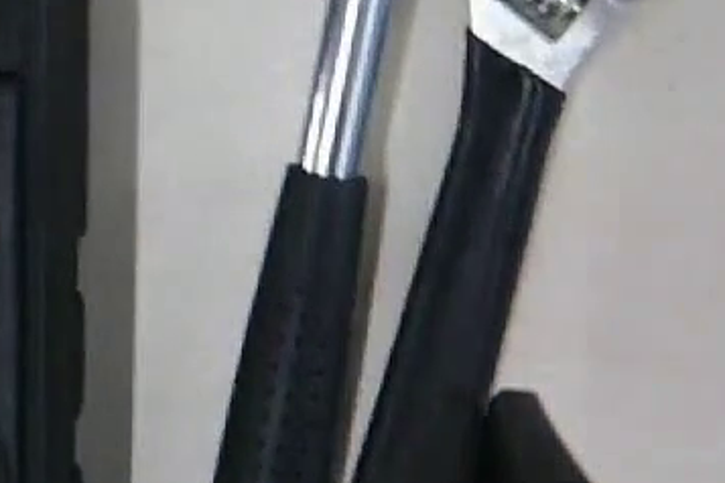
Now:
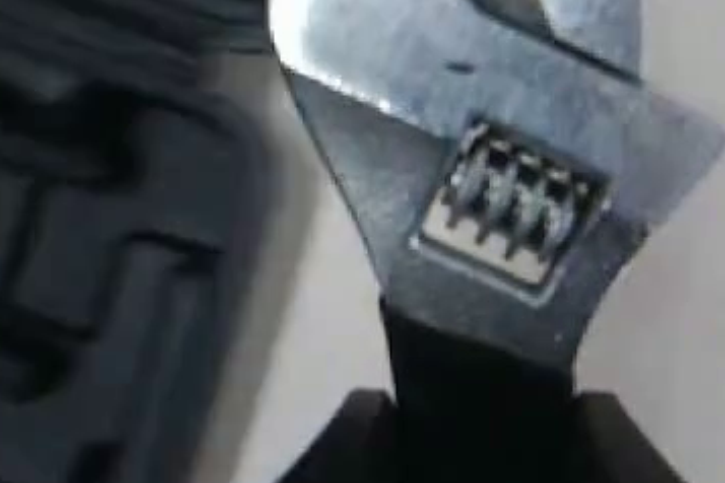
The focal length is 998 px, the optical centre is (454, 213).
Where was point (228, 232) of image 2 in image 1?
[54, 45]
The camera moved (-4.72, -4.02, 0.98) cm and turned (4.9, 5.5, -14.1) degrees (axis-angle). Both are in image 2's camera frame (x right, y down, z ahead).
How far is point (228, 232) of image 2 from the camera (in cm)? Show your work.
In image 1: (54, 45)
Lens distortion: small
Without the rotation = (54, 45) rotated by (-4.9, -5.5, 14.1) degrees = (-9, 19)
Parallax in x = -9 − 228 = -237 px
Pixels from centre = -9 − 454 = -463 px
Depth = (focal length × move right − pixels from centre × move ahead) / parallax = (998 × (-4.72) − (-463) × 0.98) / (-237) = (-4710.56 − (-453.74)) / (-237) = -4256.82 / (-237) = 18.0 cm
